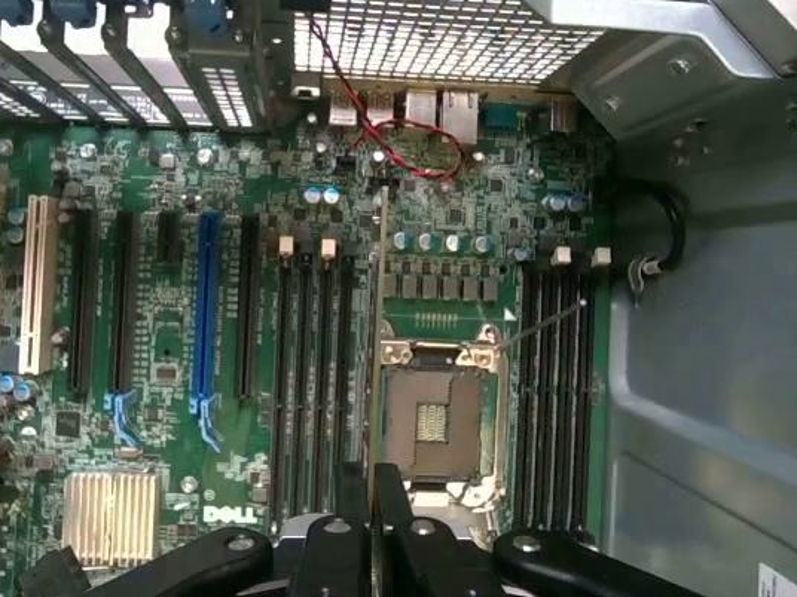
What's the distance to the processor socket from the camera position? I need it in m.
The distance from the camera to the processor socket is 0.298m.
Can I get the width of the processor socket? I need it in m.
To fit around the processor socket, the fingers should spread 0.049m.
